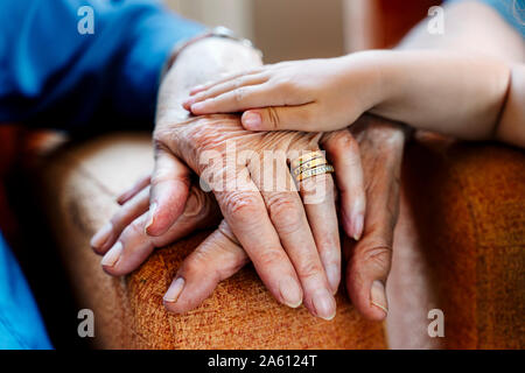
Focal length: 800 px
What is the longest dimension of the gold ring at pixel (307, 159), in cm? Just the number.
1.9

depth from camera for the gold ring at pixel (307, 159)
(in cm) Just the number.
44.4

Tell me how far into the scene the gold wedding ring at pixel (310, 166) sits, measured from the camera. (in cm) Just the number.
44.2

What is the true length of the gold wedding ring at pixel (310, 166), not its size in pixels, in cm? Just the number.
2.0

Next, the distance between the gold ring at pixel (307, 159) and the gold wedding ring at pixel (310, 166). (in cm) Just the number.
0.5

